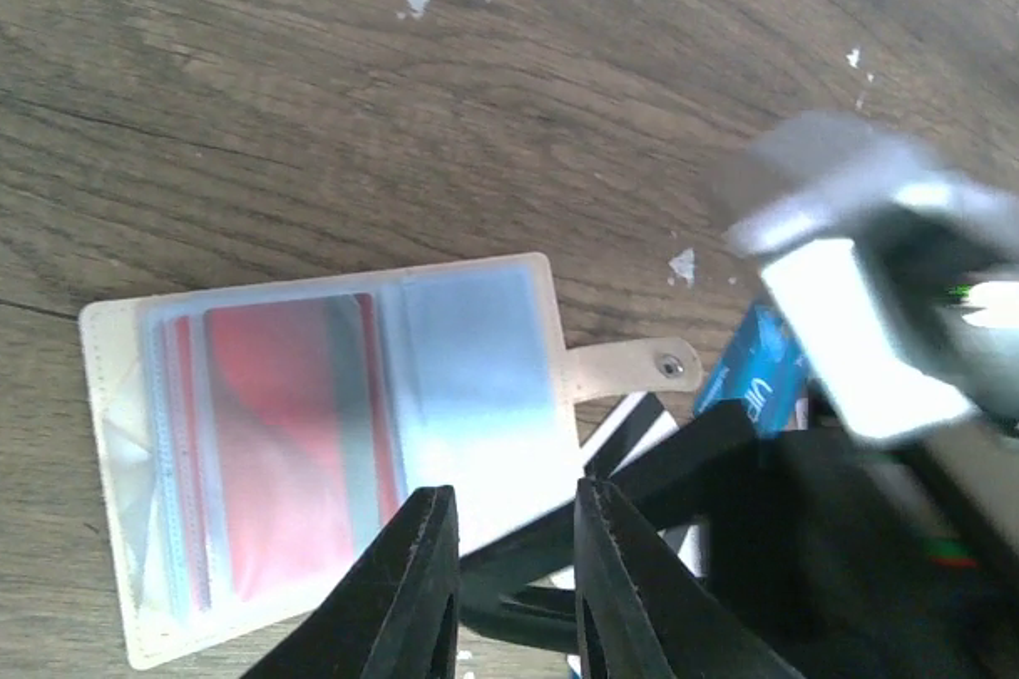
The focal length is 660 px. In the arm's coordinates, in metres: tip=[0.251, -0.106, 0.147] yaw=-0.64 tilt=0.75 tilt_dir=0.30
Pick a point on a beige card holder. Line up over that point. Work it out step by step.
Beige card holder: pixel (653, 365)
Where the gripper would land: (323, 448)
Error right in the picture ≈ 0.125 m
Error up in the picture ≈ 0.026 m
Picture right, in the arm's axes = (cos(yaw), sin(yaw)) = (cos(-0.64), sin(-0.64)) = (0.802, -0.597)
Picture up, in the arm's axes = (-sin(yaw), cos(yaw)) = (0.597, 0.802)
Move = error right × picture right + error up × picture up = 0.125 × (0.802, -0.597) + 0.026 × (0.597, 0.802) = (0.116, -0.054) m
Target = tip + move = (0.251, -0.106) + (0.116, -0.054) = (0.367, -0.160) m
Distance to move = √(0.116² + (-0.054)²) = 0.128 m
Lined up to begin with (within 0.02 m)? 0.128 ≥ 0.02, so no
